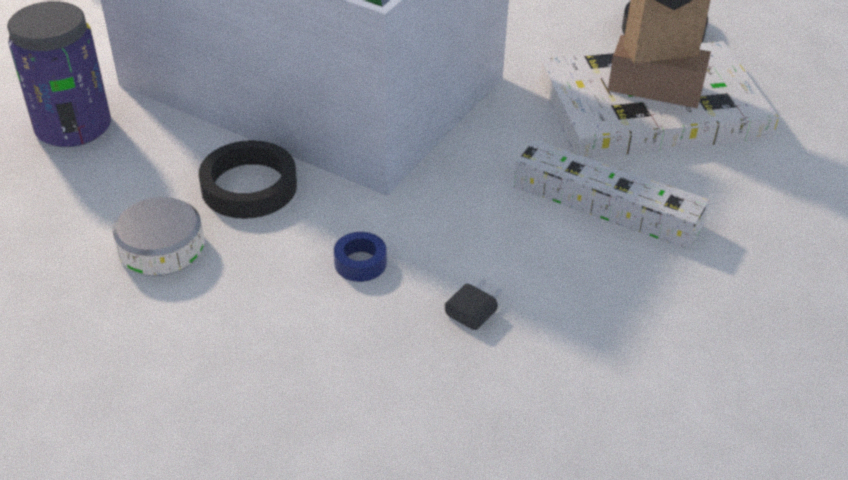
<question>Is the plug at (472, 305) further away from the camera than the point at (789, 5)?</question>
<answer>Nope</answer>
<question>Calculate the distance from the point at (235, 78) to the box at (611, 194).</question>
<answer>~41.9 centimeters</answer>
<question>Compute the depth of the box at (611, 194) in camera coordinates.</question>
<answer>~108.1 centimeters</answer>
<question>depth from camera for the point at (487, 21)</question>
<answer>~119.0 centimeters</answer>
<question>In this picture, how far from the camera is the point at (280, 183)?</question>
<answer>~110.4 centimeters</answer>
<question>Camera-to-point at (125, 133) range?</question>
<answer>~120.1 centimeters</answer>
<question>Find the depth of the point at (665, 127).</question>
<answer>~117.6 centimeters</answer>
